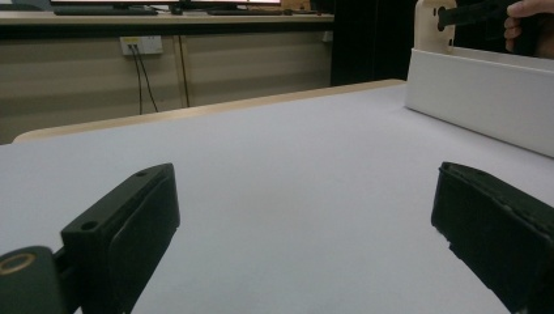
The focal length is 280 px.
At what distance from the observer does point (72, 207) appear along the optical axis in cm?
24.1

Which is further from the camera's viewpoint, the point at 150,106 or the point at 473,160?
the point at 150,106

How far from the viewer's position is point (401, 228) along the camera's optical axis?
230mm

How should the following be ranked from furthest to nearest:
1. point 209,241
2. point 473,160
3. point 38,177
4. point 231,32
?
1. point 231,32
2. point 473,160
3. point 38,177
4. point 209,241

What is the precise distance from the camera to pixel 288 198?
0.857 feet

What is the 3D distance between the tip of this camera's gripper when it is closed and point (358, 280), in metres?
0.113

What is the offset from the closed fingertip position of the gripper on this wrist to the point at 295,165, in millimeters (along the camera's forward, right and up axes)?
(196, 11, -1)

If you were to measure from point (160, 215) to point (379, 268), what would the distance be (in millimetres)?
166

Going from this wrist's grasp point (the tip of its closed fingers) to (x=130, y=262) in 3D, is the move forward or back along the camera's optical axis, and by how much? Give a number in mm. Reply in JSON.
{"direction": "back", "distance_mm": 47}

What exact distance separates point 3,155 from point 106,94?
1.131 m

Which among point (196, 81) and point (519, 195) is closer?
point (519, 195)

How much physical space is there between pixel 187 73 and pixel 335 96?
1147 mm

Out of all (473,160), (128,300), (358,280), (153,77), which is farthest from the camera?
(153,77)

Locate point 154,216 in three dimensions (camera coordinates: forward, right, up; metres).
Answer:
(0.079, -0.034, -0.017)

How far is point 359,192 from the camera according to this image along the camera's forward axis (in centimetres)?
27.0

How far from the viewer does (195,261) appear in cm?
19.7

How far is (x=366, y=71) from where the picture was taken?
1397 millimetres

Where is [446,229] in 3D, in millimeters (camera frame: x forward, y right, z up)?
(88, 53, -23)

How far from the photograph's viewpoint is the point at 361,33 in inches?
52.59

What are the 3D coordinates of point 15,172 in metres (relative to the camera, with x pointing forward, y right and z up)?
(0.284, -0.264, -0.015)

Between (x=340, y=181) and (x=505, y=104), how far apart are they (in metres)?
0.248

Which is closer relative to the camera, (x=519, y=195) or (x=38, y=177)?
(x=519, y=195)

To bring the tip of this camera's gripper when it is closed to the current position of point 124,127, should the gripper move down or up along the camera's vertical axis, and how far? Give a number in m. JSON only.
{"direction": "up", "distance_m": 0.047}

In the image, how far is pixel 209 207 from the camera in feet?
0.808

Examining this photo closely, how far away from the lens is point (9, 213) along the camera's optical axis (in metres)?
0.232

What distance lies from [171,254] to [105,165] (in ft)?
0.512

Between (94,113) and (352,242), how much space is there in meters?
1.436
